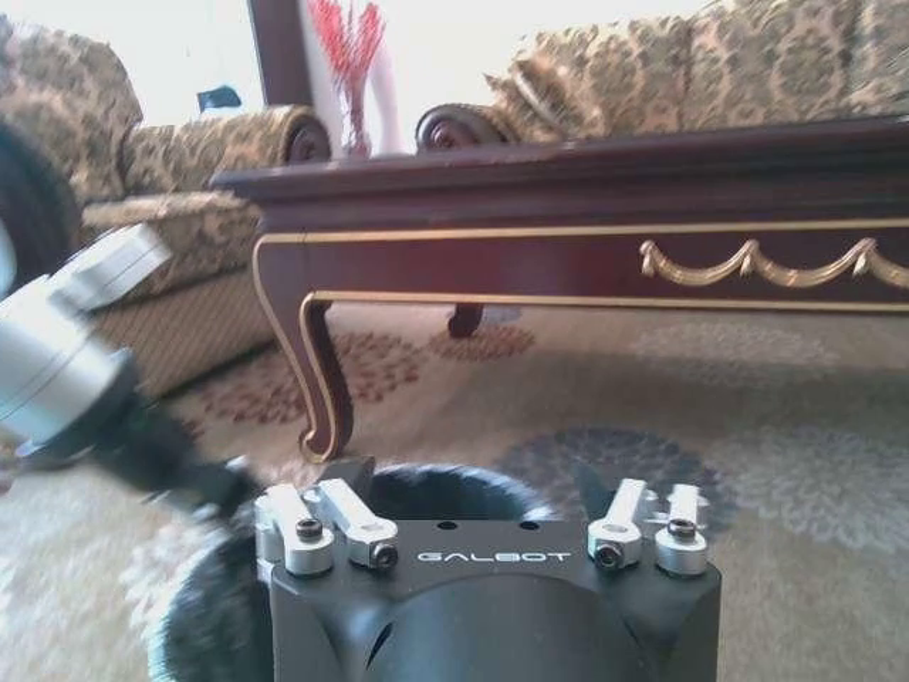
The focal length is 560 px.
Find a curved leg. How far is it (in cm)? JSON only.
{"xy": [294, 313], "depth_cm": 91.4}
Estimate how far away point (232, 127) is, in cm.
158.5
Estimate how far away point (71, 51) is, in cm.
161.3
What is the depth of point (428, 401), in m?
1.214
